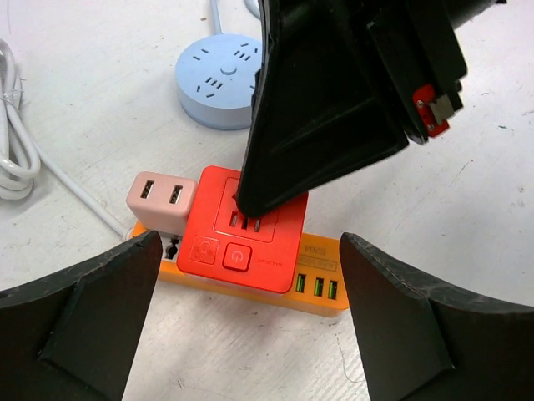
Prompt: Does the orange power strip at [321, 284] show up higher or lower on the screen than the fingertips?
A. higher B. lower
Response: B

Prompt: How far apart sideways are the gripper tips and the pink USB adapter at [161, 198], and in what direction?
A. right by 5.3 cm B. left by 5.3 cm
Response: B

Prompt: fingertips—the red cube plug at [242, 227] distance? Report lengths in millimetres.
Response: 21 mm

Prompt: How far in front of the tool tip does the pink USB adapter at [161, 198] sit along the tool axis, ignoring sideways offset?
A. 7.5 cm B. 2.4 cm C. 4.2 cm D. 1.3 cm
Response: C

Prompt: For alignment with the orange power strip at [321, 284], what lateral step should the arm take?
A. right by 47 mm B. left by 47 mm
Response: A

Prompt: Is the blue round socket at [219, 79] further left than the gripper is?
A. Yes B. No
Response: A

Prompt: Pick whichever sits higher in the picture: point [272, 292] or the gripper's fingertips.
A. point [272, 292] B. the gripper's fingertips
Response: B

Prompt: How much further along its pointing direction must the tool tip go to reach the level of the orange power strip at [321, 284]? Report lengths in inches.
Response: 0.7 in

